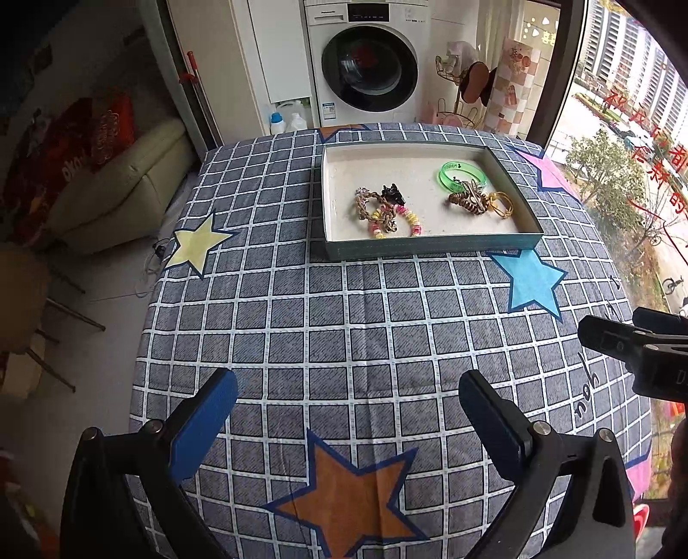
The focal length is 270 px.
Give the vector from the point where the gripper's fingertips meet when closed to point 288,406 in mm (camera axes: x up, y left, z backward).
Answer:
(-74, 56, -104)

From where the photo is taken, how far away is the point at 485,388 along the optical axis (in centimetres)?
8.9

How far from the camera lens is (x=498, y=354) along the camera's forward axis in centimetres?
24.4

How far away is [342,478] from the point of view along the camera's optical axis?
0.202 m

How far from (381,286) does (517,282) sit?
176 millimetres

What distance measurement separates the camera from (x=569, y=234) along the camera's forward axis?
314 millimetres

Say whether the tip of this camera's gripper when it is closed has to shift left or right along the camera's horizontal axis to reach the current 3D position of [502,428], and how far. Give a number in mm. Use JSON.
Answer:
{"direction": "right", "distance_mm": 53}

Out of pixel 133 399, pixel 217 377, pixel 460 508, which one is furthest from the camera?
pixel 133 399

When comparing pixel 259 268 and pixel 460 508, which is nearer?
pixel 460 508

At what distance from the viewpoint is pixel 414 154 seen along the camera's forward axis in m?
0.392

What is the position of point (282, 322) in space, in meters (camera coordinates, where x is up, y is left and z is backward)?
(-0.031, 0.069, -0.278)

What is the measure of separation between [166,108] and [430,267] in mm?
1438

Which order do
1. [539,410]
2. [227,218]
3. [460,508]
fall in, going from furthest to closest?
1. [227,218]
2. [539,410]
3. [460,508]

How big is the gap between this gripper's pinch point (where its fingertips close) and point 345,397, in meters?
0.125

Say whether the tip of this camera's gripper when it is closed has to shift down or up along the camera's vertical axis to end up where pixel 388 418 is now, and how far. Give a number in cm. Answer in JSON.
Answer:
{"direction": "down", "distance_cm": 8.1}

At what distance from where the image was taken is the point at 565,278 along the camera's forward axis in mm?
279

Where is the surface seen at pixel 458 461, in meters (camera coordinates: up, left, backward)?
(-0.159, -0.106, -0.200)

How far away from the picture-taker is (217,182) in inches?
16.07

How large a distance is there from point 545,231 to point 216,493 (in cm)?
54.9

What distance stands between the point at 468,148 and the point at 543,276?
25.3 cm

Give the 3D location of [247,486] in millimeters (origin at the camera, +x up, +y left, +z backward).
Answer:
(-190, 97, -198)

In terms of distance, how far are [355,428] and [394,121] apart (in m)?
1.563

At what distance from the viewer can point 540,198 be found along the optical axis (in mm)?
346

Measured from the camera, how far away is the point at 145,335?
0.276 metres

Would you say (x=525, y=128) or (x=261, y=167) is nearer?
(x=261, y=167)

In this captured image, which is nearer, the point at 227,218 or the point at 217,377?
the point at 217,377

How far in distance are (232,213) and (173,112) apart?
1.160m
